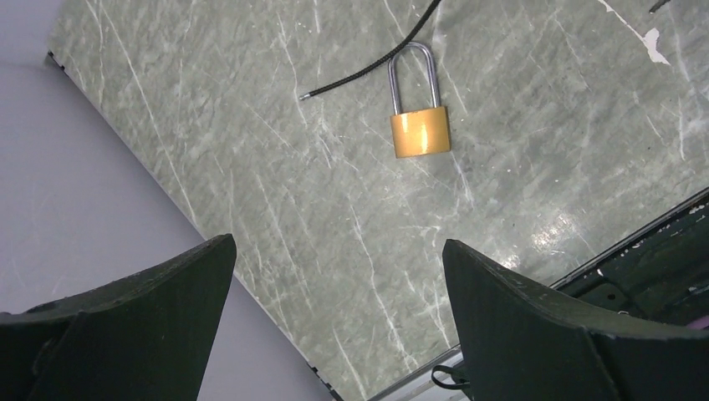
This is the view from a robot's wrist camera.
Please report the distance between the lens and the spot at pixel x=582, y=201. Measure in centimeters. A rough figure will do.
About 34 cm.
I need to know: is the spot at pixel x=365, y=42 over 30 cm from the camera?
yep
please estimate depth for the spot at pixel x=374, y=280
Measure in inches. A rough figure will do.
The depth is 17 in.
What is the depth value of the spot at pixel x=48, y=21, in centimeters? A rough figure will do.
It's roughly 53 cm from the lens.
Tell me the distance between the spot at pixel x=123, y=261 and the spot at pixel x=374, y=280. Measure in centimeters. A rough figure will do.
roughly 31 cm
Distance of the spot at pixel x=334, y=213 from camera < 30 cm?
nope
